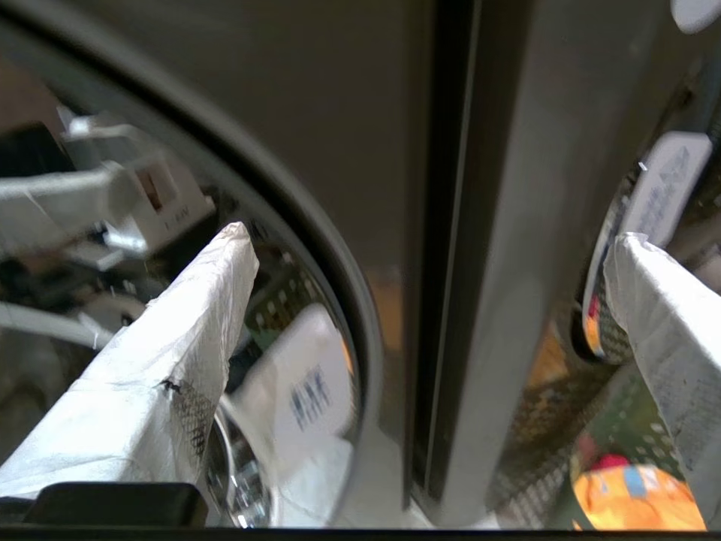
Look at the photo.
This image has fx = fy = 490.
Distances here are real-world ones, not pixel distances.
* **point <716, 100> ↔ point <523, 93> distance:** 0.160 m
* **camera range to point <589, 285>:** 0.333 m
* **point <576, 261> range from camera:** 0.307 m
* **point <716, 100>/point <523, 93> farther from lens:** Point <716, 100>
